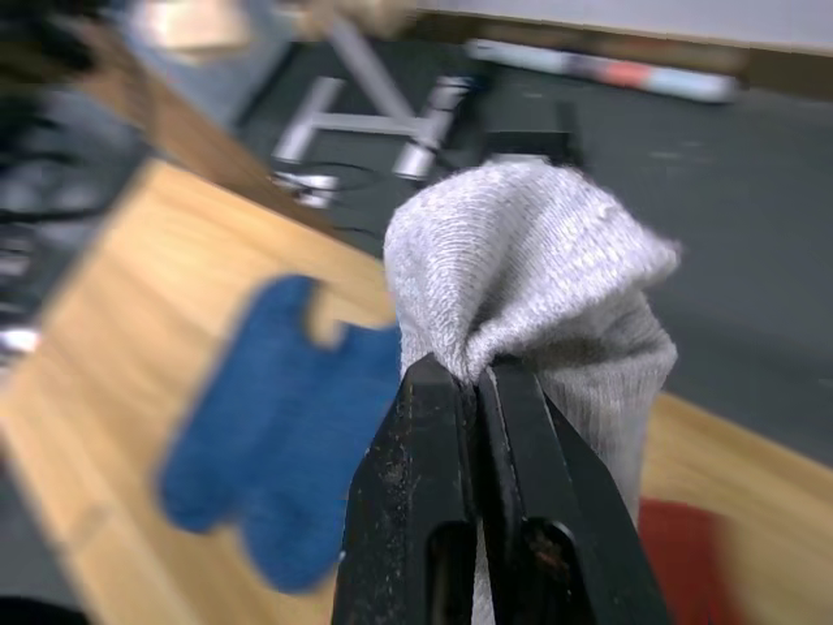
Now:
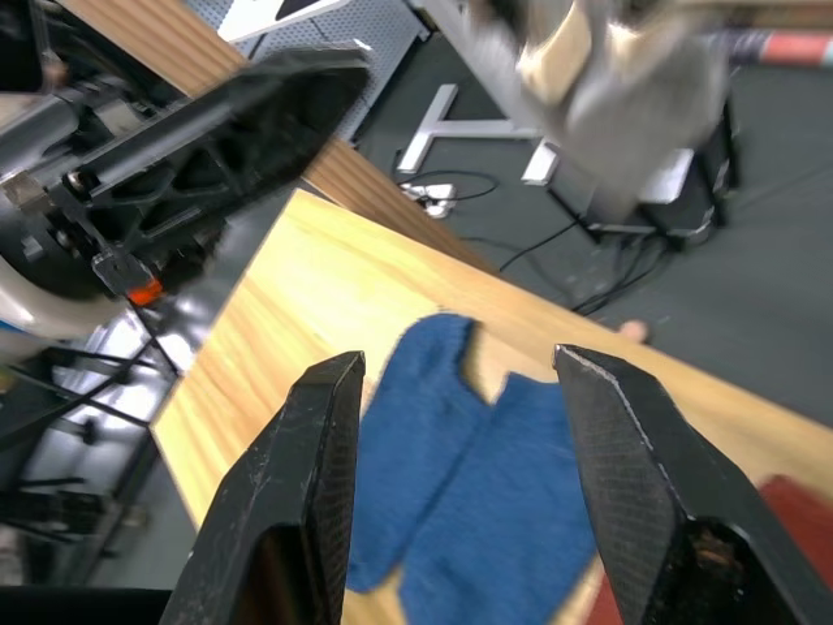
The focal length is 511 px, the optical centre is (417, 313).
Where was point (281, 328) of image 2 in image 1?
[135, 296]
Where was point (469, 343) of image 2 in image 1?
[312, 300]
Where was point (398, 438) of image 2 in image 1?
[244, 388]
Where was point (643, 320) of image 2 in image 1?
hidden
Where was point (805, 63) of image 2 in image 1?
[635, 88]
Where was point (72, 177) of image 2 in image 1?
out of view
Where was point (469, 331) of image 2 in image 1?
[312, 289]
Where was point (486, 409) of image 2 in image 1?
[324, 358]
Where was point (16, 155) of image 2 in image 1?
out of view
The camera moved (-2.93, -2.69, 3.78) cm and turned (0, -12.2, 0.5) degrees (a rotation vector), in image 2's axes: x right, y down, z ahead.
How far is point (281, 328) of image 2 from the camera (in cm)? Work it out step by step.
Same point in image 1: (135, 296)
Lens distortion: small
With the camera's turn undone = (135, 296) rotated by (0, 12.2, -0.5) degrees = (264, 299)
Parallax in y = 299 - 328 = -29 px
Pixels from centre = 299 - 313 = -14 px
Depth = (focal length * move down - pixels from centre * move ahead) / parallax = (511 * (-2.69) - (-14) * 3.78) / (-29) = (-1374.59 - (-52.92)) / (-29) = -1321.67 / (-29) = 45.6 cm
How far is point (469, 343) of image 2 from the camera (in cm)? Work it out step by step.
Same point in image 1: (312, 300)
Lens distortion: small
With the camera's turn undone = (312, 300) rotated by (0, 12.2, -0.5) degrees = (422, 301)
Parallax in x = 422 - 469 = -47 px
Pixels from centre = 422 - 417 = 5 px
Depth = (focal length * move right - pixels from centre * move ahead) / parallax = (511 * (-2.93) - 5 * 3.78) / (-47) = (-1497.23 - 18.9) / (-47) = -1516.13 / (-47) = 32.3 cm
